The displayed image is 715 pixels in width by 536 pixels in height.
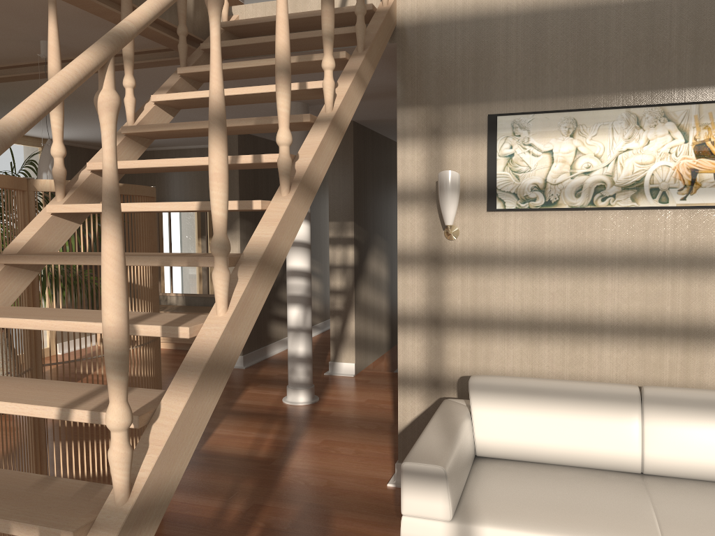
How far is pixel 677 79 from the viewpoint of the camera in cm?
288

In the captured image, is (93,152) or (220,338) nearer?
(220,338)

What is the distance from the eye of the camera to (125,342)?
1.27m

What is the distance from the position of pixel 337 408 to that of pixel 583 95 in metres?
2.96

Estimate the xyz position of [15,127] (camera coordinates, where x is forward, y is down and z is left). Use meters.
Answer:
(1.01, -0.23, 0.56)

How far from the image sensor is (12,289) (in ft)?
6.91

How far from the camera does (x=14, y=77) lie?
396 centimetres

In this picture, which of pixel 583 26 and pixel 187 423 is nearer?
pixel 187 423

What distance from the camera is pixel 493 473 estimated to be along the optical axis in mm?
2601

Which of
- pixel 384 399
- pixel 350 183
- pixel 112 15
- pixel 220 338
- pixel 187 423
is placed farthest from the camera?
pixel 350 183

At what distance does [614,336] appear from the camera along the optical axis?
3046mm

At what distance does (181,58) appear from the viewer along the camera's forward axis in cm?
307

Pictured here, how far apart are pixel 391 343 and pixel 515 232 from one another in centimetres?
416

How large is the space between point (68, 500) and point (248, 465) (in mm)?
2465

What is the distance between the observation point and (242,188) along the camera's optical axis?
20.4ft

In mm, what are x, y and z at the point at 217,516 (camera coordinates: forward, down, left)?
(3076, 1236, 695)

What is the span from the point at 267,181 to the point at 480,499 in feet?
16.3

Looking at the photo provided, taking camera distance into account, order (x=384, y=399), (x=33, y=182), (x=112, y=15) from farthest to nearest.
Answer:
(x=384, y=399) → (x=112, y=15) → (x=33, y=182)

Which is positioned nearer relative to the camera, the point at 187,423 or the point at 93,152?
the point at 187,423

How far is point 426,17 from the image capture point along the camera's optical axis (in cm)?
322

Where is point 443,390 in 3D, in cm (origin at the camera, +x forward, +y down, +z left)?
(333, 66, -46)

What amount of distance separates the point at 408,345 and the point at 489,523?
1283 millimetres

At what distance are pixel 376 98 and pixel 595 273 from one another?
238 centimetres
